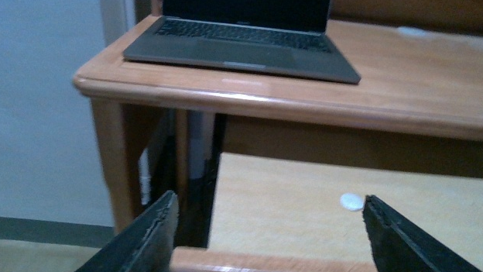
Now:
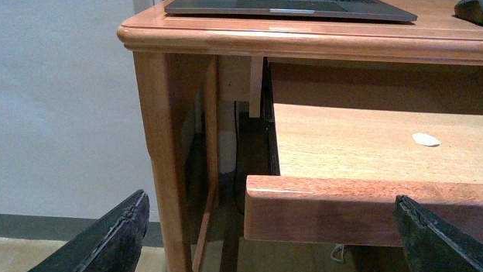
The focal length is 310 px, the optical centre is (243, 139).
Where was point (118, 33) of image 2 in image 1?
[74, 82]
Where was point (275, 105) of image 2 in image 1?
[223, 155]
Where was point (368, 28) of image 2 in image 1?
[313, 90]
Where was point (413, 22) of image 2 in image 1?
[357, 83]
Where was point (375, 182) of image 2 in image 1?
[288, 259]
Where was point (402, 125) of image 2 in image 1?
[335, 184]
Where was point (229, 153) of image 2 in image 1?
[199, 159]
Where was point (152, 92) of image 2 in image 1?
[107, 133]
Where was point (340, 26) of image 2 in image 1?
[287, 86]
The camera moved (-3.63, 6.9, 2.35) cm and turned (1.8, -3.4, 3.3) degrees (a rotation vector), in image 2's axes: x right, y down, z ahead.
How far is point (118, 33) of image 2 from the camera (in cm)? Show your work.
Match in image 1: (74, 82)
Lens distortion: small
Corrected for the turn = (74, 82) rotated by (-1.8, 3.4, -3.3) degrees = (95, 102)
Parallax in y = 102 - 33 = 69 px
Pixels from centre = 102 - 139 = -37 px
Depth = (focal length * move down - pixels from centre * move ahead) / parallax = (310 * 6.9 - (-37) * 2.35) / 69 = (2139 - (-86.95)) / 69 = 2225.95 / 69 = 32.3 cm
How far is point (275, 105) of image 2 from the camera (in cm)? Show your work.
Match in image 1: (223, 155)
Lens distortion: small
Corrected for the turn = (223, 155) rotated by (-1.8, 3.4, -3.3) degrees = (243, 165)
Parallax in y = 165 - 105 = 60 px
Pixels from centre = 165 - 139 = 26 px
Depth = (focal length * move down - pixels from centre * move ahead) / parallax = (310 * 6.9 - 26 * 2.35) / 60 = (2139 - 61.1) / 60 = 2077.9 / 60 = 34.6 cm
